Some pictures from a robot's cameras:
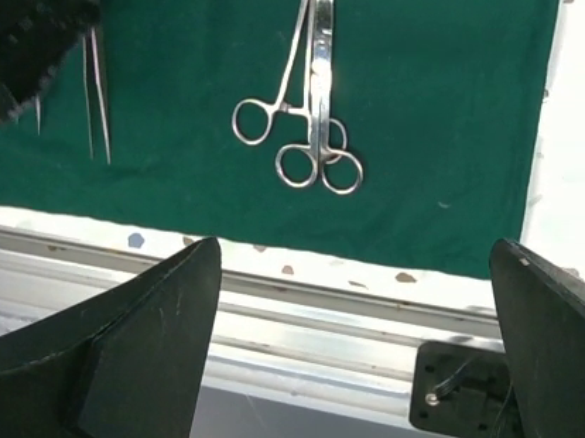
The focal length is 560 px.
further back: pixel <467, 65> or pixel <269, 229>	pixel <269, 229>
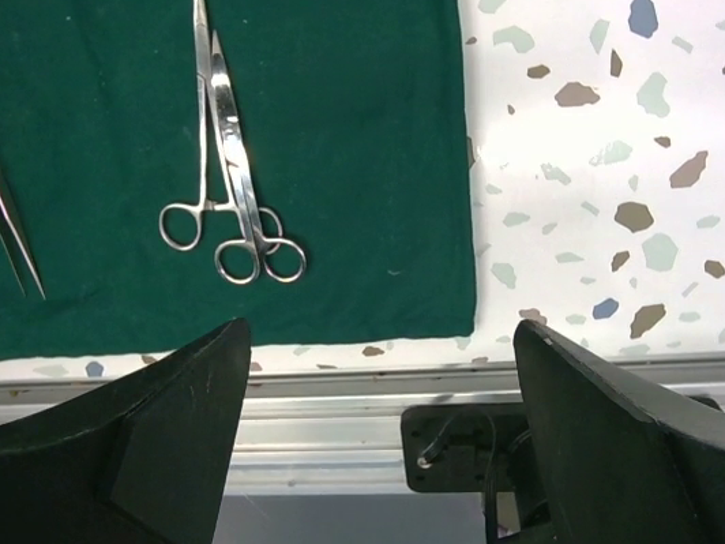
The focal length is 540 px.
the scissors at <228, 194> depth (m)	0.30
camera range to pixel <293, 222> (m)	0.30
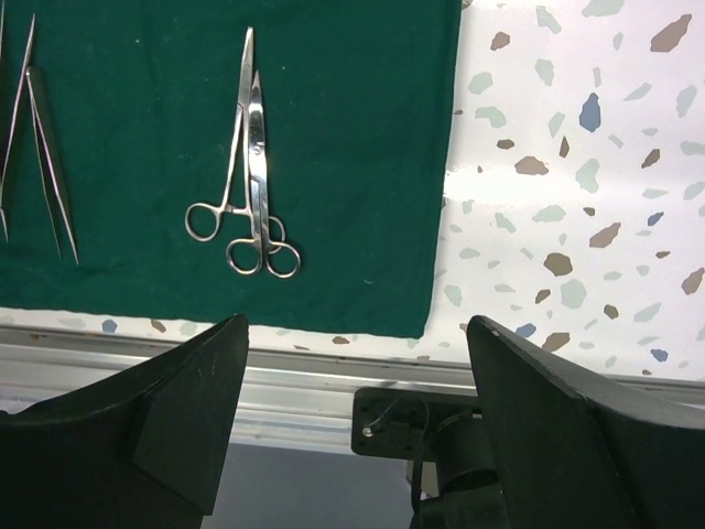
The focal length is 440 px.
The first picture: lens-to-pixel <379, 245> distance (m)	0.34
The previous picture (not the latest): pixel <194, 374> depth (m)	0.11
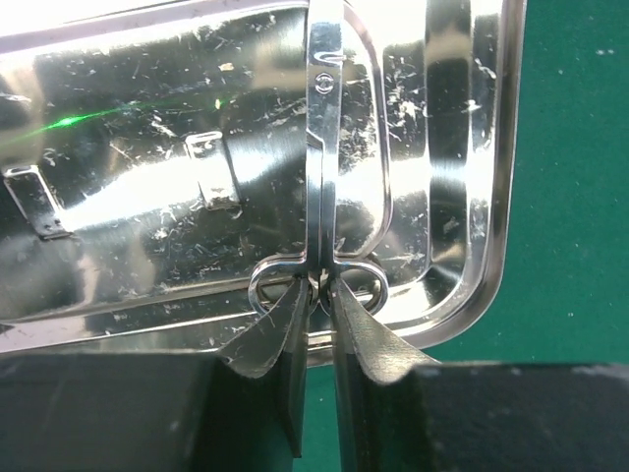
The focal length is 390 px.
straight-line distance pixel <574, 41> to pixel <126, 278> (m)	0.17
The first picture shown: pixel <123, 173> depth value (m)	0.38
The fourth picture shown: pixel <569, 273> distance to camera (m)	0.15
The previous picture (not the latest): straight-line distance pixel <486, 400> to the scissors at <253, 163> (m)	0.22
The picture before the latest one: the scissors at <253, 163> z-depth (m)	0.28
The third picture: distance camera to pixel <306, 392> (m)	0.37
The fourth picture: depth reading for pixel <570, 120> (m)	0.12
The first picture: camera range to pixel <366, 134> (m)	0.32
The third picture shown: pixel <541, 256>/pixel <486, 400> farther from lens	pixel <541, 256>
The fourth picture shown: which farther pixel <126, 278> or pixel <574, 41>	pixel <126, 278>
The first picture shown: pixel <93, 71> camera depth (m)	0.35
